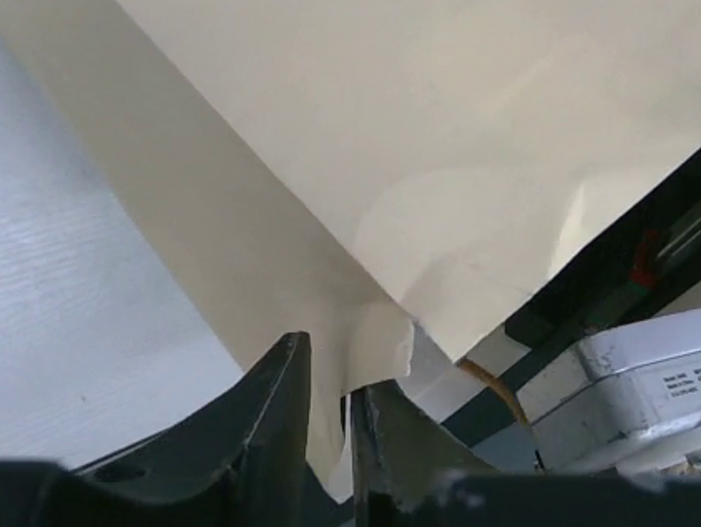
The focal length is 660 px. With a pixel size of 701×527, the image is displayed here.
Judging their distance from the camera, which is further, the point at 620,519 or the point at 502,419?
the point at 502,419

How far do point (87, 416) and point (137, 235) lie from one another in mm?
110

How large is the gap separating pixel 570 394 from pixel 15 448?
0.323 meters

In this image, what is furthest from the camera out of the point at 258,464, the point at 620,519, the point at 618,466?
the point at 618,466

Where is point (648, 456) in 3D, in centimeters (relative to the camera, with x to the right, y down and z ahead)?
(6.2, 4.0, 13.4)

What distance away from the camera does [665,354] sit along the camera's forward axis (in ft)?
0.448

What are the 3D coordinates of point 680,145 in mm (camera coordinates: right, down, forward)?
(75, -27, 147)

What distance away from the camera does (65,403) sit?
0.363m

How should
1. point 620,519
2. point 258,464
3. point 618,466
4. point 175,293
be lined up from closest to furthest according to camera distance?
point 620,519 < point 258,464 < point 618,466 < point 175,293

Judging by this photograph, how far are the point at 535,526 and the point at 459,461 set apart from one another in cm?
5.0

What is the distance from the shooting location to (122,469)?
7.3 cm

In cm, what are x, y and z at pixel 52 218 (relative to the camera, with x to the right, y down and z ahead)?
(-15.2, -2.3, 33.3)

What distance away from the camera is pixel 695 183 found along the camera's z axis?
17.7 centimetres

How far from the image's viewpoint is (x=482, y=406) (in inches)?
22.42

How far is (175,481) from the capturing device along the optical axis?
0.226 feet

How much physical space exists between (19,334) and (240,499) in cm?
31.6

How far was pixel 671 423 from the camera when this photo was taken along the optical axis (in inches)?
5.09

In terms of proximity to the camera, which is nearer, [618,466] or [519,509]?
[519,509]

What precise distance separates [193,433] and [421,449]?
3.1 cm

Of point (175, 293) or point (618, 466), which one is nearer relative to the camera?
point (618, 466)

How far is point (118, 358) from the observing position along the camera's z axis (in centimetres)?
37.4

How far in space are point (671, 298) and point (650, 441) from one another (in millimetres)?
59

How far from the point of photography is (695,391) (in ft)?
0.437
